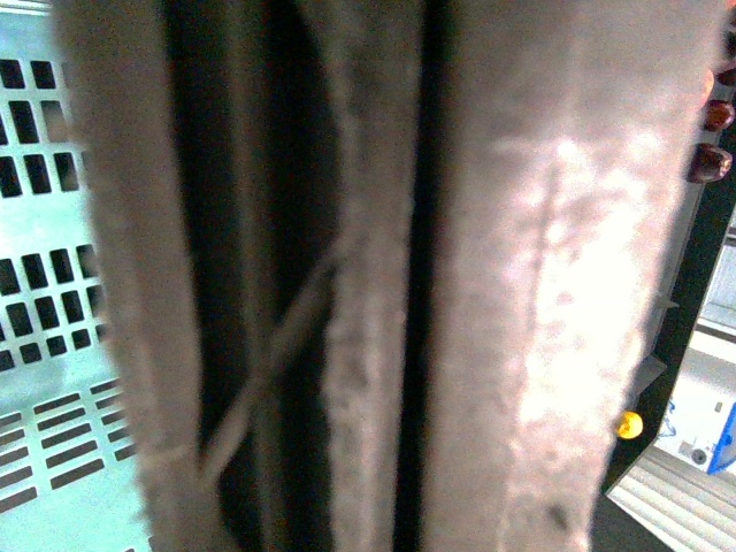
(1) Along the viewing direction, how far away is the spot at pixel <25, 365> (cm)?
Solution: 25.8 cm.
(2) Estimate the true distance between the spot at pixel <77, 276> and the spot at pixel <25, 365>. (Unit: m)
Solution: 0.056 m.
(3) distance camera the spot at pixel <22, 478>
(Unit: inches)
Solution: 9.9 in.
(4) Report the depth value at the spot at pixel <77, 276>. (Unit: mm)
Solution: 269 mm.
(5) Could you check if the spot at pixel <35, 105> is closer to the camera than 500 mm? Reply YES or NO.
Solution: YES.
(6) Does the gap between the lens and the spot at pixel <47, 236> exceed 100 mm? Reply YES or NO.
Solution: YES.
